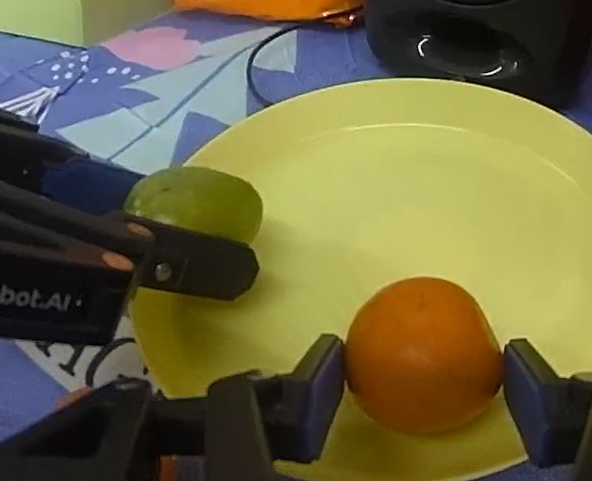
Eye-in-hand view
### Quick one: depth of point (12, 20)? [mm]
about 431 mm

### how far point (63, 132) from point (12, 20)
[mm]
about 200 mm

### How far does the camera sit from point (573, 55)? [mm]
about 245 mm

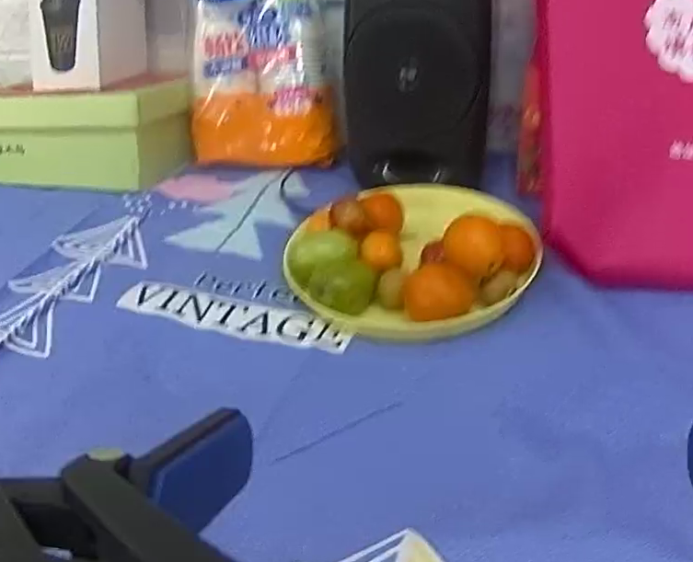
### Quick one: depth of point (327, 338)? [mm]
about 438 mm

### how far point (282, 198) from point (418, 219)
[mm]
about 130 mm

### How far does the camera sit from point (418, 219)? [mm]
about 554 mm

